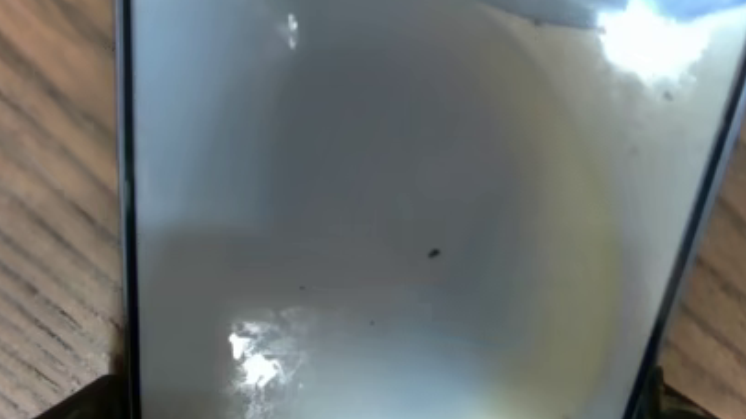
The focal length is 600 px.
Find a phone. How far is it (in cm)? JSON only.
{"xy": [443, 46], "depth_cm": 7.5}
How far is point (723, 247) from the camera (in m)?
0.090
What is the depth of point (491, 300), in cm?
8.5
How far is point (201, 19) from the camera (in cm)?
7.4
